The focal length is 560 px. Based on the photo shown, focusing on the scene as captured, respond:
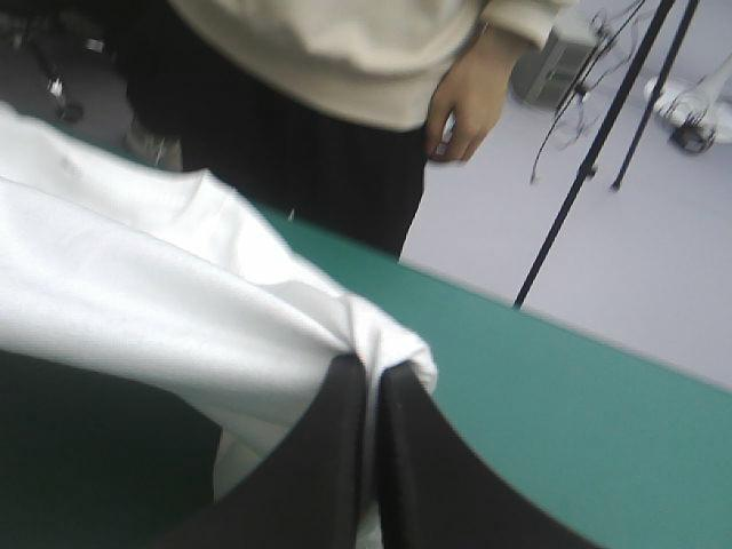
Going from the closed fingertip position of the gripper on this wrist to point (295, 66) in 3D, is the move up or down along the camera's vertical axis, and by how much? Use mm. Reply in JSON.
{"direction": "up", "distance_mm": 208}

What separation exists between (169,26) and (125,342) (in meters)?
0.58

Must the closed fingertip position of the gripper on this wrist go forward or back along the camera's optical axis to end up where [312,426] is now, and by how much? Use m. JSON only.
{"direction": "back", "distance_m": 0.034}

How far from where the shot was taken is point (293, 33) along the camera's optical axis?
1.707ft

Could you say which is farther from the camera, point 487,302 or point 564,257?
point 564,257

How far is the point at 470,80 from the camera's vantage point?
0.54m

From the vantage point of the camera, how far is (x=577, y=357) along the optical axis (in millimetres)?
414

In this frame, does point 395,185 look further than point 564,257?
No

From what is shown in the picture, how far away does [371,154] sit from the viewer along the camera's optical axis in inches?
24.49

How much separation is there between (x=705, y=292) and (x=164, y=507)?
185.8 cm

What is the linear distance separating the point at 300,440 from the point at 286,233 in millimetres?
350

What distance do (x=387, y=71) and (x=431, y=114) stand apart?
0.07 metres

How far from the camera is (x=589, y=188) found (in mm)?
1988

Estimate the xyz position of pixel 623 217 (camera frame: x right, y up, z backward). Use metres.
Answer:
(0.870, 0.102, -1.913)

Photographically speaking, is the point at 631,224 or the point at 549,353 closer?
the point at 549,353

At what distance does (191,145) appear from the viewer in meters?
0.74

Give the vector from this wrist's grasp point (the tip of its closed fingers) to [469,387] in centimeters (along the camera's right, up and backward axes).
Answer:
(6.7, -5.9, -24.9)

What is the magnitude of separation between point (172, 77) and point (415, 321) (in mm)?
462

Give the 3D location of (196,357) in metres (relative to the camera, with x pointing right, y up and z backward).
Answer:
(-0.042, -0.027, -0.140)

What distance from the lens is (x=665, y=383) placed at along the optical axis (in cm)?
41.8

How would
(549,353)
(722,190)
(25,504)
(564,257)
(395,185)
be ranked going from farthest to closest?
1. (722,190)
2. (564,257)
3. (395,185)
4. (549,353)
5. (25,504)

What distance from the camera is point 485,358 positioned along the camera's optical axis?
0.39 m

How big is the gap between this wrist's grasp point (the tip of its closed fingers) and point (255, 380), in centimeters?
3.1

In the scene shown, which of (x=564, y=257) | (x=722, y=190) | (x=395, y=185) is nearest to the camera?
(x=395, y=185)

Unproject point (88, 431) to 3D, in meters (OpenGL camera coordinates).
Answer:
(-0.141, -0.094, -0.292)

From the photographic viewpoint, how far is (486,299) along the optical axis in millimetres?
432
